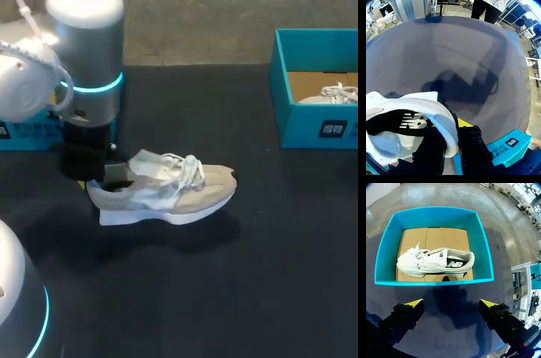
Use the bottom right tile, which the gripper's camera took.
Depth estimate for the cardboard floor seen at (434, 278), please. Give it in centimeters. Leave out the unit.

30.4

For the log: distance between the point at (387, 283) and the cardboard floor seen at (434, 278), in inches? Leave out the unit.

7.3

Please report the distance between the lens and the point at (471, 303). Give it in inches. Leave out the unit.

12.6

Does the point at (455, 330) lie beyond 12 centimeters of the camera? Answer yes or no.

Yes.

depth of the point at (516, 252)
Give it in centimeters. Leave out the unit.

160.3

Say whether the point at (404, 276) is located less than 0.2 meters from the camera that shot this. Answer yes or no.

No.

